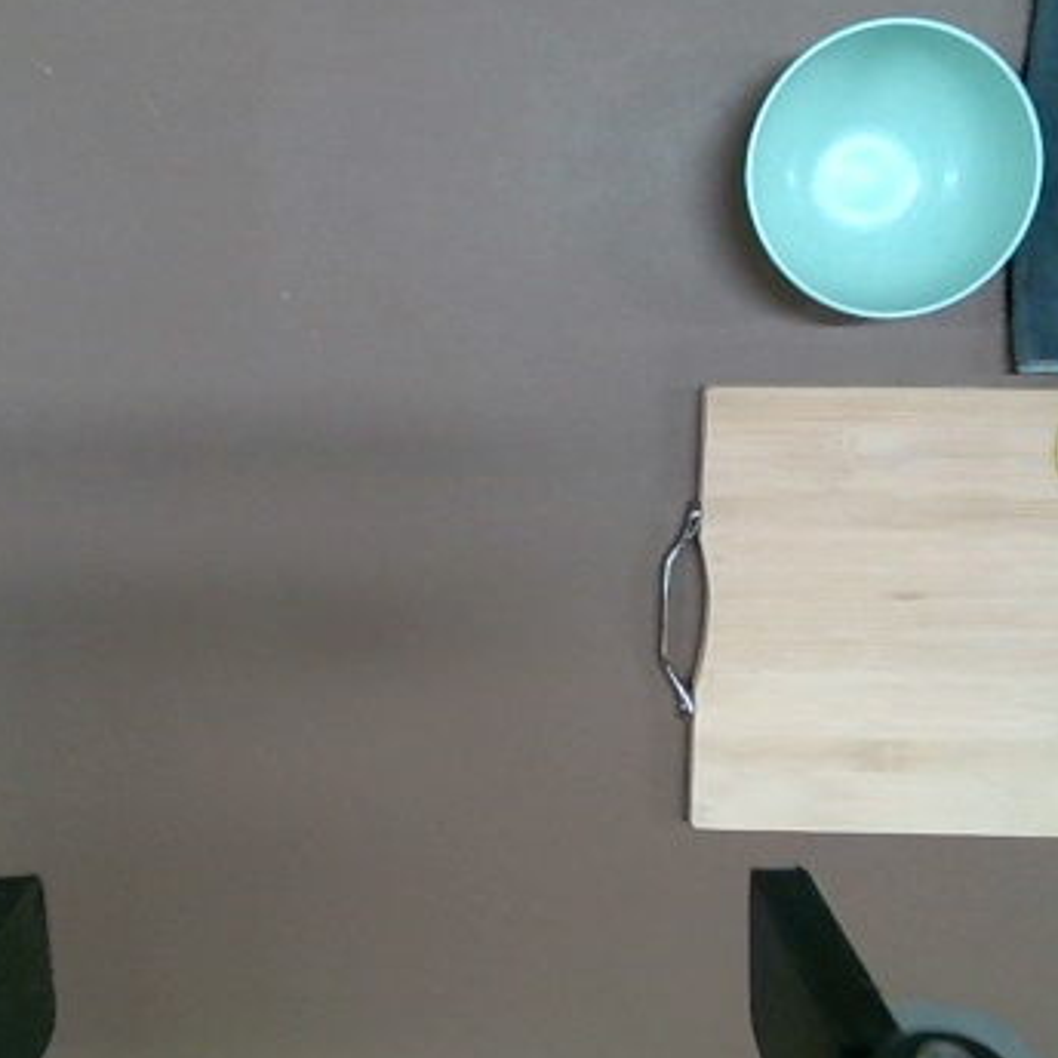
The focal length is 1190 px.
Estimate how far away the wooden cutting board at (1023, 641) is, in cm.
63.6
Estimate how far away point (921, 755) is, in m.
0.625
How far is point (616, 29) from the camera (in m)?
0.581
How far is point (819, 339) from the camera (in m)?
0.601
